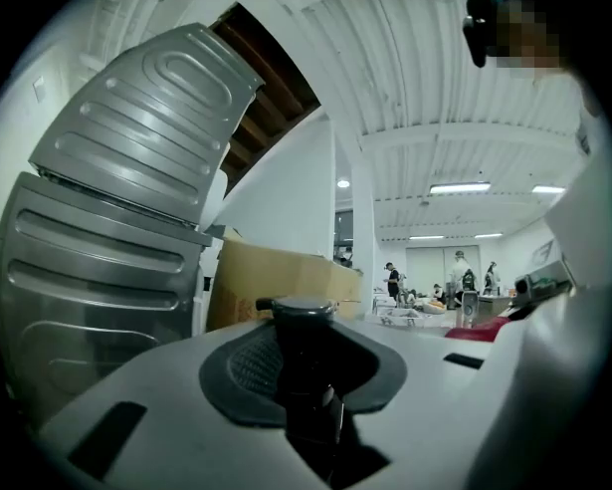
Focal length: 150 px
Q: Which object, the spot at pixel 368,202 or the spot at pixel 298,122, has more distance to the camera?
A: the spot at pixel 368,202
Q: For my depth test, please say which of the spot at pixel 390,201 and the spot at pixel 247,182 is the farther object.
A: the spot at pixel 390,201
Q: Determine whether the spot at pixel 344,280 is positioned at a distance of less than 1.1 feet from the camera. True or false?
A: false
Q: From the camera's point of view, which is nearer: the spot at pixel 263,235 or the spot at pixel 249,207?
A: the spot at pixel 263,235
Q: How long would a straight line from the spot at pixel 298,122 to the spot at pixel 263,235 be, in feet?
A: approximately 4.1 feet
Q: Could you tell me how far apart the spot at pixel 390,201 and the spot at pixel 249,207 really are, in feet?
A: approximately 10.2 feet
